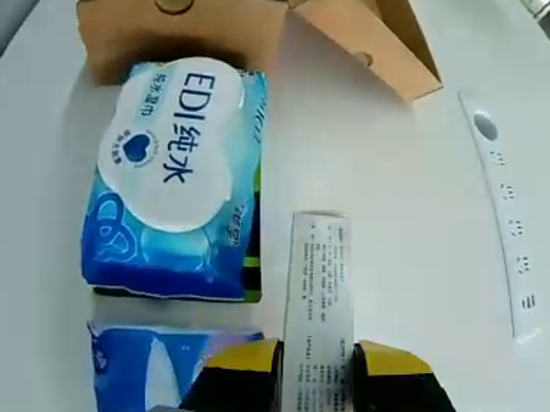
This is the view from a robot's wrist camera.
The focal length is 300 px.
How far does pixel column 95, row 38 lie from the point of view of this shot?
171 mm from the camera.
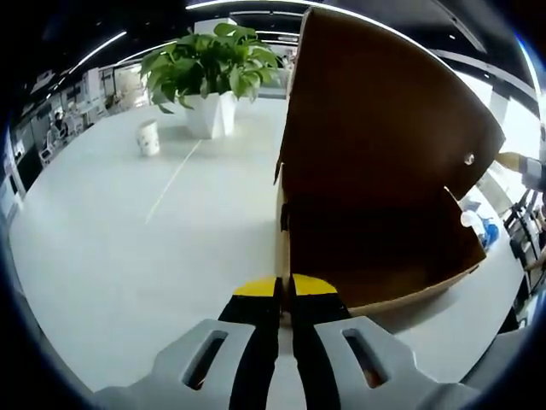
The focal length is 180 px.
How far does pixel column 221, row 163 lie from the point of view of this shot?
360 mm from the camera.
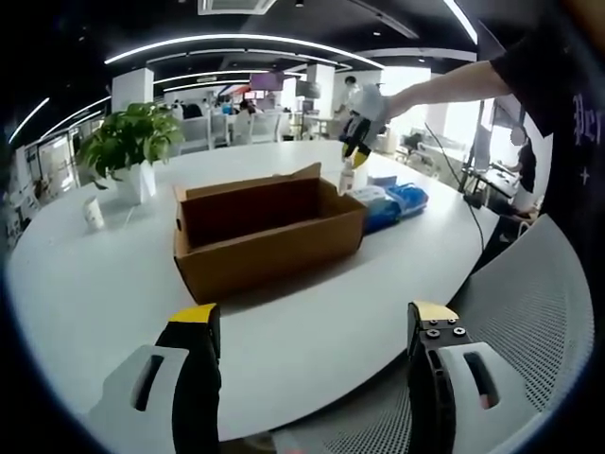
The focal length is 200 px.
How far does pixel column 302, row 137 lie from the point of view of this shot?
4252 mm from the camera.
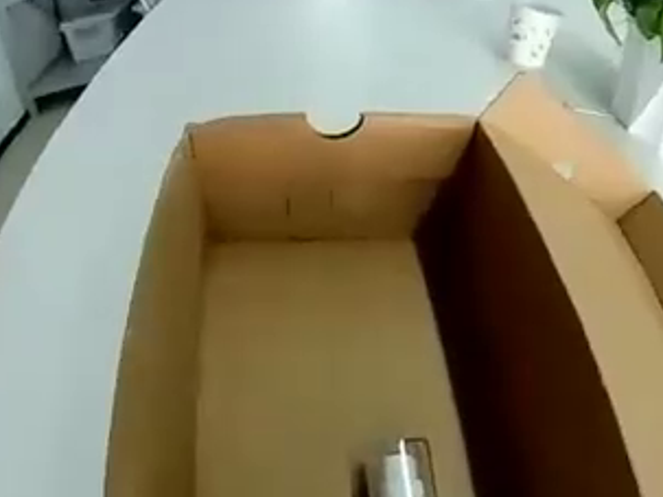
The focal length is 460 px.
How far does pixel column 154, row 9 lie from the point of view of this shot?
688 mm from the camera.
